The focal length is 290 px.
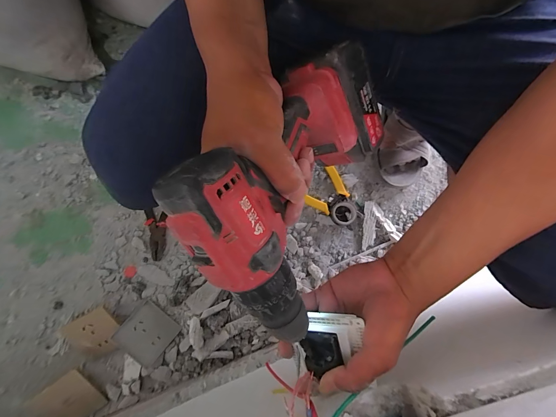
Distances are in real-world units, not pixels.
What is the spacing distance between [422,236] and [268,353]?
0.337 meters

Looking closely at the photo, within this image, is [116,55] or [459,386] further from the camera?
[116,55]

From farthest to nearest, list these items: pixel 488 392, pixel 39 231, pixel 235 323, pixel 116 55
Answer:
pixel 116 55, pixel 39 231, pixel 235 323, pixel 488 392

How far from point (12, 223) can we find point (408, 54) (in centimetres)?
74.3

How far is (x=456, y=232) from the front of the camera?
24.4cm

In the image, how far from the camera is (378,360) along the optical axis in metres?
0.240

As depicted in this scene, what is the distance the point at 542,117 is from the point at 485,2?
114 millimetres

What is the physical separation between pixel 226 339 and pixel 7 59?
685 mm

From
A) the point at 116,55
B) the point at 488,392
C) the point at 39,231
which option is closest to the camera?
the point at 488,392

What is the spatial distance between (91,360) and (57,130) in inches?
18.50

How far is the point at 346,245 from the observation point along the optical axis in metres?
0.603

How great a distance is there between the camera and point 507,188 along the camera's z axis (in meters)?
0.217

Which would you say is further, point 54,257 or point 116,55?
point 116,55

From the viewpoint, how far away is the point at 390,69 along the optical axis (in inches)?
12.10

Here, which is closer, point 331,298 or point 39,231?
point 331,298

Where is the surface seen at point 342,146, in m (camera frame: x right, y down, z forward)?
(0.060, -0.058, 0.274)

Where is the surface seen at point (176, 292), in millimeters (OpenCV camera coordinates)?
(-191, 158, 552)

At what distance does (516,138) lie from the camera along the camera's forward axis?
216 millimetres

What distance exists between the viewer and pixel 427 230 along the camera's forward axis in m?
0.263

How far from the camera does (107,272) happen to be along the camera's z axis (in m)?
0.563

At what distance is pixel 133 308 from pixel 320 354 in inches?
16.89

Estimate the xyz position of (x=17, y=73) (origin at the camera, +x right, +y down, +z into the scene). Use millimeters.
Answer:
(-557, -288, 627)

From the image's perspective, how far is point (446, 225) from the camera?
250 mm
